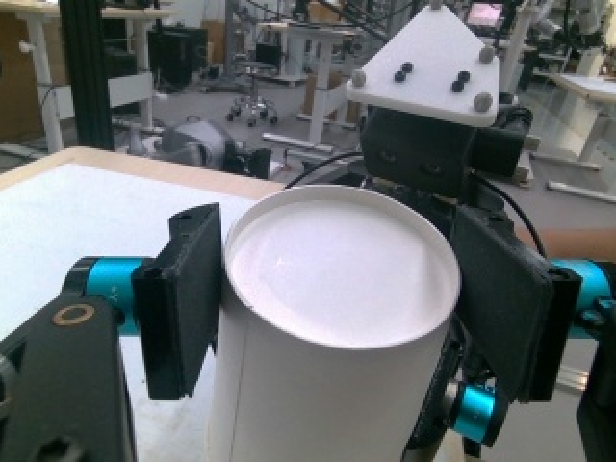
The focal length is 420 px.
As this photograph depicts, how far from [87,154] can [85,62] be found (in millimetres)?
725

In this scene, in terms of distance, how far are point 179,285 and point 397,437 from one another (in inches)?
2.29

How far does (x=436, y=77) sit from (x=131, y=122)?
9.507 ft

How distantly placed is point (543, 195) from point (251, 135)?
1982 mm

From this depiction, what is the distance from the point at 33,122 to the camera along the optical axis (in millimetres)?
2325

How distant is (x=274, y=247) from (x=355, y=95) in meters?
0.08

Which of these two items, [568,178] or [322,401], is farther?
[568,178]

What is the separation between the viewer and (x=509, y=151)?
156 millimetres

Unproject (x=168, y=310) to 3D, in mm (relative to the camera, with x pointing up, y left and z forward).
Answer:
(-14, 25, 74)

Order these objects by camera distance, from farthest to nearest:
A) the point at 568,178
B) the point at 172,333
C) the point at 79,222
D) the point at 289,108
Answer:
the point at 289,108 > the point at 568,178 > the point at 79,222 > the point at 172,333

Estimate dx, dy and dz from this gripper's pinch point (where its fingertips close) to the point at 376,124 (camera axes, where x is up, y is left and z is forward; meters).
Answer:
(0.049, -0.019, 0.049)

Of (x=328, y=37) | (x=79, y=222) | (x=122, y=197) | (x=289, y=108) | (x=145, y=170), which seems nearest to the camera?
(x=79, y=222)

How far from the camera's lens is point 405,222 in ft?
0.37

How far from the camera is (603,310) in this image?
0.07 meters

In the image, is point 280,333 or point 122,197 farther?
point 122,197

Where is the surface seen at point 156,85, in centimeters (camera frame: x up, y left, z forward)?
(129.4, 134.6, 367.9)

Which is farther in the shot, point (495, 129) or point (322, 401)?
point (495, 129)

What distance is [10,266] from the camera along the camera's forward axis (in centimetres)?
36.2

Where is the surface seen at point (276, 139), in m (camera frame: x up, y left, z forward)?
(0.604, 0.211, 2.761)

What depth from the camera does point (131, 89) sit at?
2370 millimetres

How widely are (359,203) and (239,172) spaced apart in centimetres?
193.4

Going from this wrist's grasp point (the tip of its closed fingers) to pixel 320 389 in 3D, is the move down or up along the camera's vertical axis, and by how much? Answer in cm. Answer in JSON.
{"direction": "down", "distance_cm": 2.4}

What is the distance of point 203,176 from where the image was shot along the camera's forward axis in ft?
2.01

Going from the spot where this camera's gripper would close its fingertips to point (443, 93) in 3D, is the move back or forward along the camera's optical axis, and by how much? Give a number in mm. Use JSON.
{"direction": "forward", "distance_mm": 31}

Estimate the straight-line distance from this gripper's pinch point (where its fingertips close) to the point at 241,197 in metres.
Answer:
0.45

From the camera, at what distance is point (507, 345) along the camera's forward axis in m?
0.08

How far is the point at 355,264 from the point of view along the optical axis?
96 mm
